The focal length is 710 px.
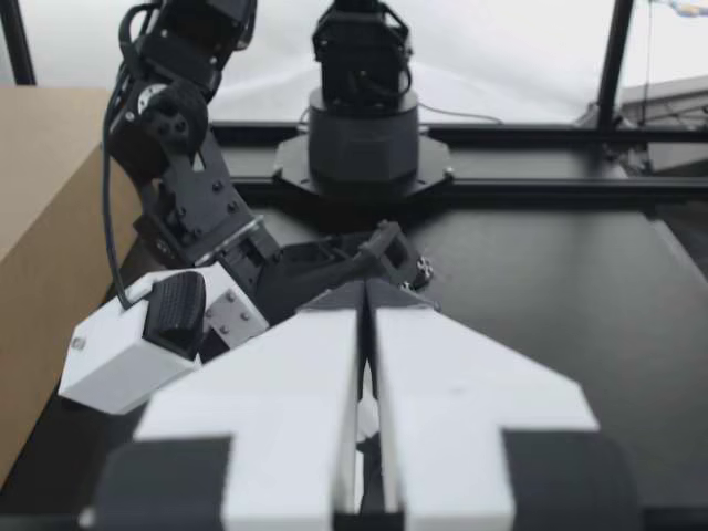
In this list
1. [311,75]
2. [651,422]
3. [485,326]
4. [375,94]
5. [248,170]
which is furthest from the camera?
[311,75]

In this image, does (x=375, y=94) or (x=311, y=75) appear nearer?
(x=375, y=94)

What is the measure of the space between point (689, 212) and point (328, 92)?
15.92 inches

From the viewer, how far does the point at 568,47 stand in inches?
38.53

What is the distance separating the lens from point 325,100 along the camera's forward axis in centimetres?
73.5

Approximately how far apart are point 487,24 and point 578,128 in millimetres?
224

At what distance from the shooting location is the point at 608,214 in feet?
2.460

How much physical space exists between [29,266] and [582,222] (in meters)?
0.520

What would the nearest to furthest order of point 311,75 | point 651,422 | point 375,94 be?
point 651,422 < point 375,94 < point 311,75

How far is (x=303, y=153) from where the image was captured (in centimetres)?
81.2

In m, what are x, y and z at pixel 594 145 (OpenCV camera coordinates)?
(0.279, -0.149, 0.900)

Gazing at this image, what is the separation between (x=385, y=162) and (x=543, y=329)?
0.263 m

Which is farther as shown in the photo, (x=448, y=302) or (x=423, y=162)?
(x=423, y=162)

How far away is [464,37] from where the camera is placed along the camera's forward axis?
103.8 cm

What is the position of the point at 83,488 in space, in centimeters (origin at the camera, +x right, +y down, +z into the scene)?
(-18.4, 14.3, 44.3)

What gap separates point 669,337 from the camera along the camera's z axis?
57.8 cm

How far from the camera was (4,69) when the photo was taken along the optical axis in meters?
0.887

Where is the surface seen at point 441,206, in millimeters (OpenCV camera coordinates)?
(71, -60, 761)

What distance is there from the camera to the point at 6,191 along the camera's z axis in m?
0.511

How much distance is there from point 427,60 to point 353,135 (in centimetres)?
40.2

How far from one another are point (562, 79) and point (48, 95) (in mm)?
660

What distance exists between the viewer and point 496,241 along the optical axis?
2.301ft
